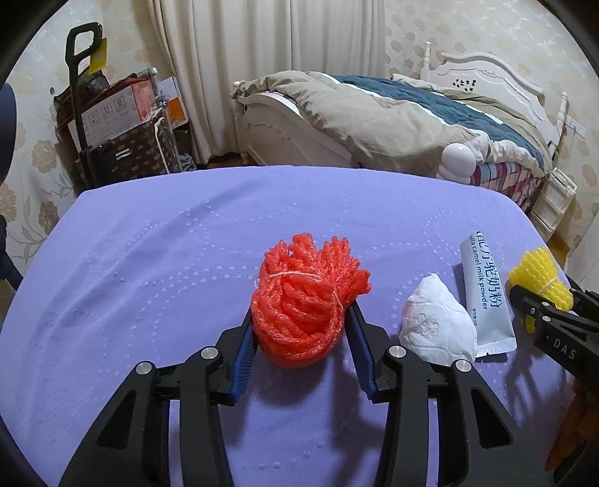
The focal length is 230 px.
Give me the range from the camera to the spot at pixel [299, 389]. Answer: About 11.0 centimetres
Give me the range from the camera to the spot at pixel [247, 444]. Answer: About 8.6 centimetres
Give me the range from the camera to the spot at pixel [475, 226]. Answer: About 20.0 centimetres
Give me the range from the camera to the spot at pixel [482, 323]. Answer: About 11.6 centimetres
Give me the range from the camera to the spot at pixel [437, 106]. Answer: About 51.4 centimetres
